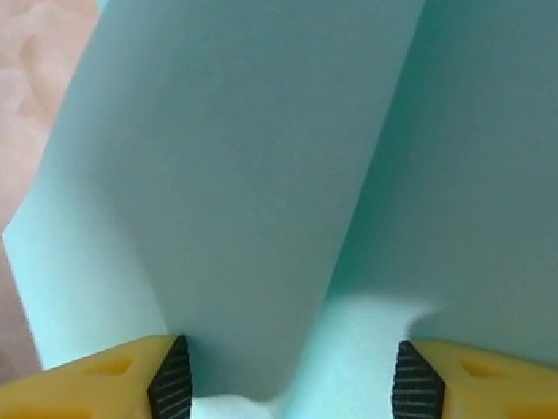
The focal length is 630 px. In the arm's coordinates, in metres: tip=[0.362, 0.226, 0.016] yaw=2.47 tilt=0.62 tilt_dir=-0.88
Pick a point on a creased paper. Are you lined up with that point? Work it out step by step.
Creased paper: at (344, 59)
Going straight down, the gripper lands at: (313, 352)
Gap right in the image ≈ 0.004 m
Gap up in the image ≈ 0.047 m
Image right, in the arm's axes = (cos(yaw), sin(yaw)) = (cos(2.47), sin(2.47)) = (-0.783, 0.622)
Image up, in the arm's axes = (-sin(yaw), cos(yaw)) = (-0.622, -0.783)
Move = gap right × image right + gap up × image up = 0.004 × (-0.783, 0.622) + 0.047 × (-0.622, -0.783) = (-0.032, -0.034) m
Goal = tip + move = (0.362, 0.226) + (-0.032, -0.034) = (0.330, 0.192) m
Distance to move = √((-0.032)² + (-0.034)²) = 0.047 m
Lined up (within 0.02 m)? 0.047 ≥ 0.02, so no
